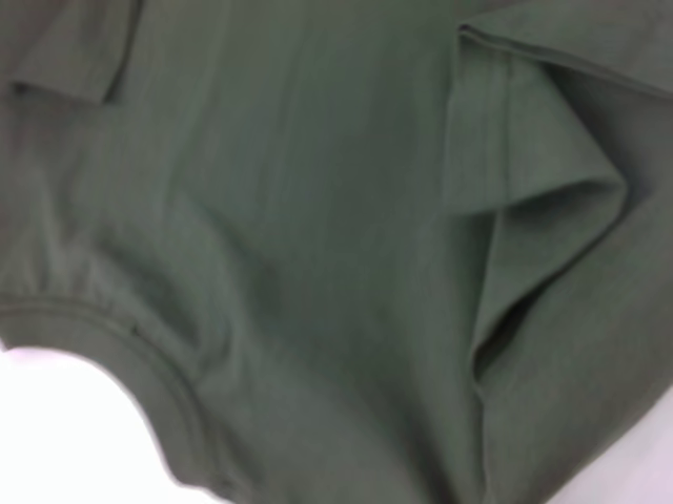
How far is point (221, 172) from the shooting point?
12.05 inches

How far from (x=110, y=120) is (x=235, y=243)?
0.11m

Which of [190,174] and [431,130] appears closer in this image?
[431,130]

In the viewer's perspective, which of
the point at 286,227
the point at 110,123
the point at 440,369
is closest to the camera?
the point at 440,369

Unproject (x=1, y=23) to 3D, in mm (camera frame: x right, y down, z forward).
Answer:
(-206, -139, 386)

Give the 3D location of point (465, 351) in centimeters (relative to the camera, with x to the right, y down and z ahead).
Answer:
(4.6, 3.6, 23.8)

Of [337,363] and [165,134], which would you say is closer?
[337,363]

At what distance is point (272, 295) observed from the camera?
0.917ft

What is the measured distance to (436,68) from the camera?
0.26 meters

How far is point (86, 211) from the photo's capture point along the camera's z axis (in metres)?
0.34

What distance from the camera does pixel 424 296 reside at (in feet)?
0.81

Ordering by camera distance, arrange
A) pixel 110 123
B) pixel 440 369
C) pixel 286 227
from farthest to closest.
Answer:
pixel 110 123, pixel 286 227, pixel 440 369

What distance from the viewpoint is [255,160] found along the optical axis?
298mm

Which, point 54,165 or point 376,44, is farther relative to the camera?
point 54,165

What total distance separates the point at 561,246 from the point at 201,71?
0.646ft

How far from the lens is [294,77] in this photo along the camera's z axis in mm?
295

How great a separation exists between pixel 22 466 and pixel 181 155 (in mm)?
182

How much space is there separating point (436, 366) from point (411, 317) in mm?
22

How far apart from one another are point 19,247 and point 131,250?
81mm

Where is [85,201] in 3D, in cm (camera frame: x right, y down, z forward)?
(-13.8, -2.8, 34.3)

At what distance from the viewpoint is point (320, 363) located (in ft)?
0.86

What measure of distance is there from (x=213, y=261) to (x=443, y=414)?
0.12 metres

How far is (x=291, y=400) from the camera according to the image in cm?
26.2
